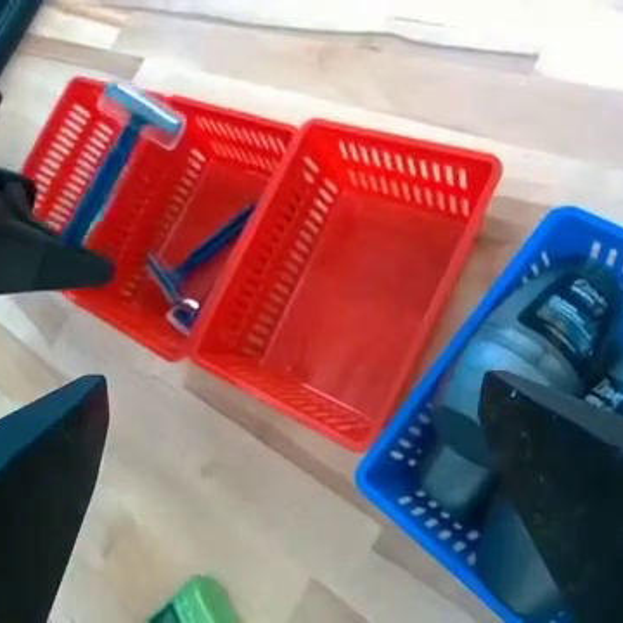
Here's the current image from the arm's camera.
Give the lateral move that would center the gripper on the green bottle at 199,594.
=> Approximately 3.9 cm left.
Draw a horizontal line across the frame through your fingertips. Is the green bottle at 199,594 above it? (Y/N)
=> N.
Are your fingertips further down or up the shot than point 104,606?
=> In the shot, the fingertips appear further up.
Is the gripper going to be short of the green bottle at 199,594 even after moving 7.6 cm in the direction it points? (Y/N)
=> Y.
